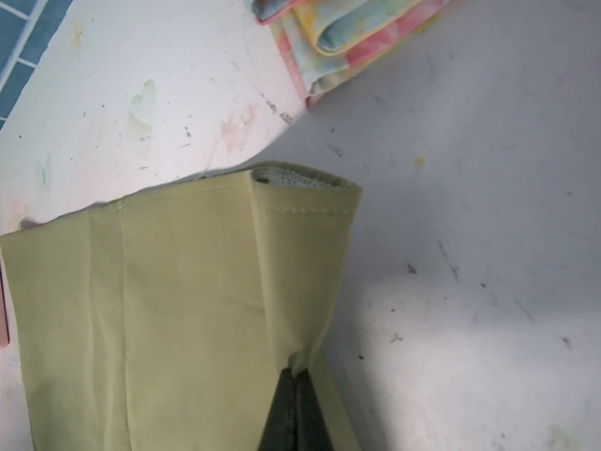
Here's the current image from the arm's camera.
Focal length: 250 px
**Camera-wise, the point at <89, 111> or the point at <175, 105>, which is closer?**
That would be the point at <175, 105>.

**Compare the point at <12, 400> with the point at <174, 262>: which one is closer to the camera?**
The point at <174, 262> is closer to the camera.

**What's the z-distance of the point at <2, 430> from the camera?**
About 37.2 cm from the camera.

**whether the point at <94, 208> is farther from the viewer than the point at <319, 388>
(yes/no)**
yes

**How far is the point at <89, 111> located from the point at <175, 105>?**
I'd say 12.6 cm.

